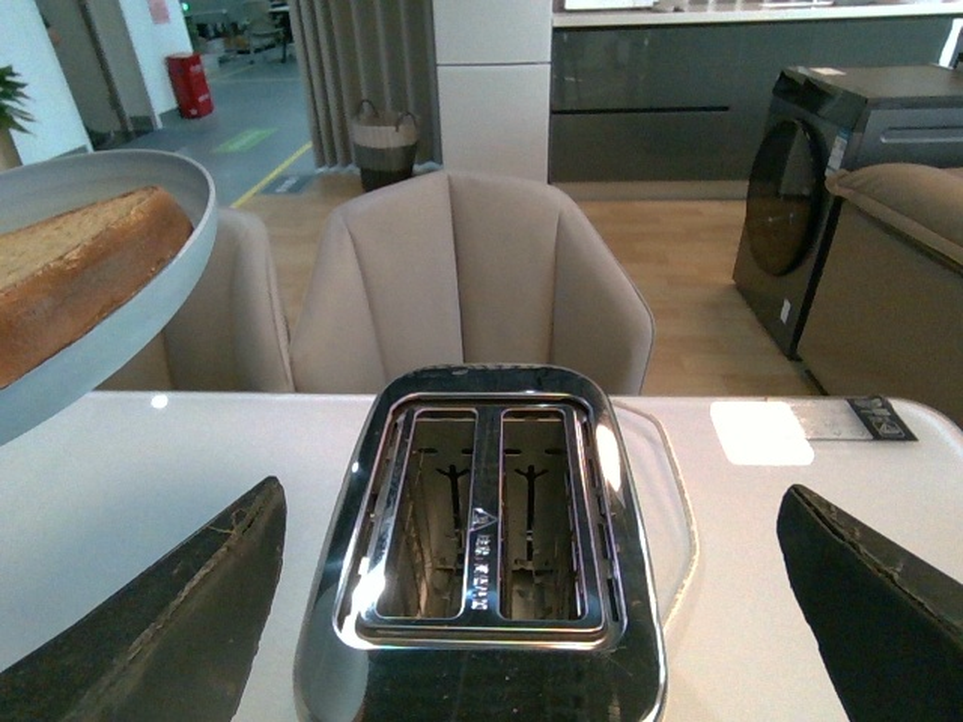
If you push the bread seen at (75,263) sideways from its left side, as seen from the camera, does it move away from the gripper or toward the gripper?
Toward the gripper.

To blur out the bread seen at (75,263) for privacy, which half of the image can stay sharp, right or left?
Right.

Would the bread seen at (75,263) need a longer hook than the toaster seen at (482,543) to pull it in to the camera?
No.

